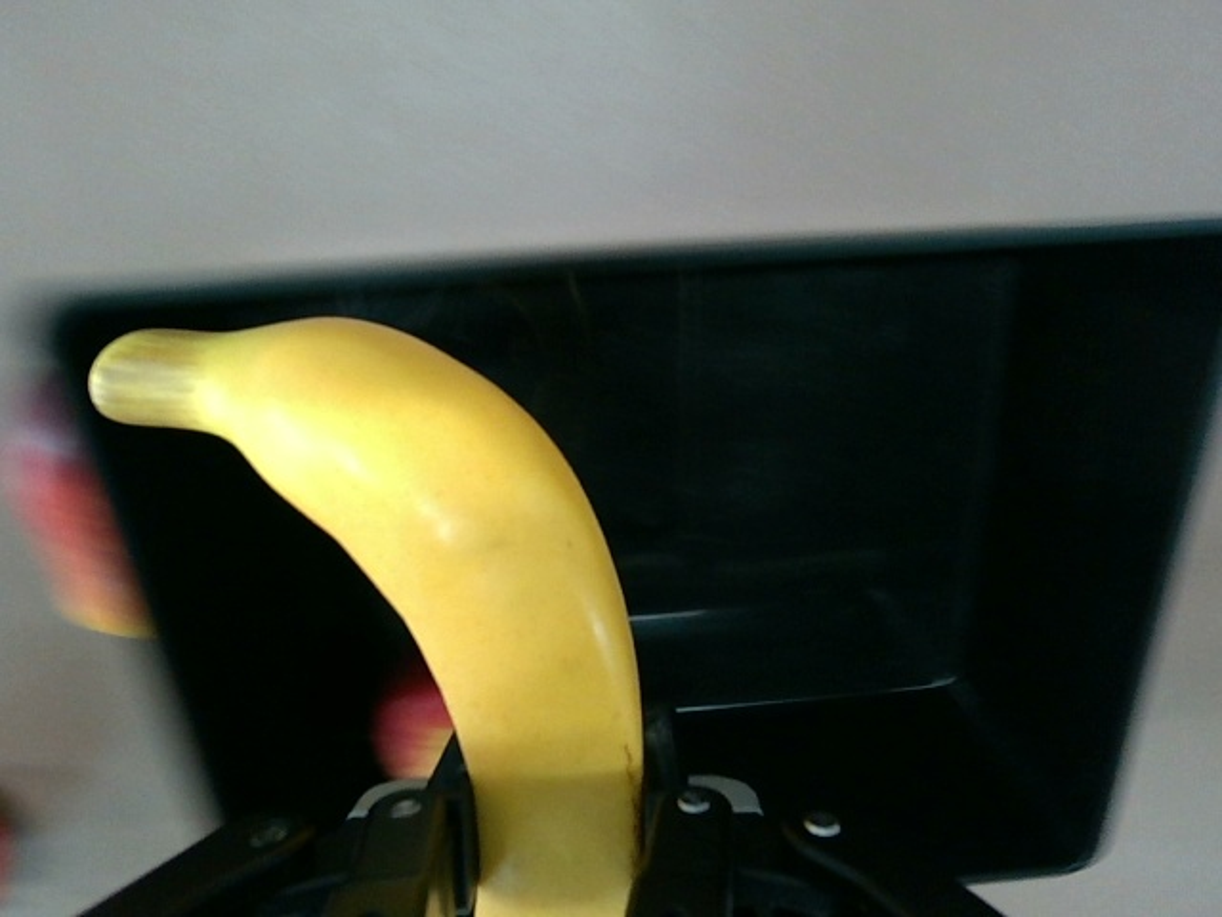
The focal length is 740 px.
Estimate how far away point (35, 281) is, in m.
0.270
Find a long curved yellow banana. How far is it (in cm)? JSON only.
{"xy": [392, 444], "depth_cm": 11.1}
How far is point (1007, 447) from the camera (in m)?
0.314
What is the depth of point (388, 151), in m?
0.262
